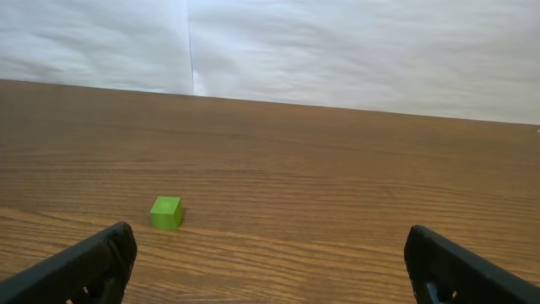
Judging by the image, how wide do you think the green cube located at 166,212 is? 0.034 meters
Looking at this photo, what's the depth of the green cube located at 166,212? 0.305 meters
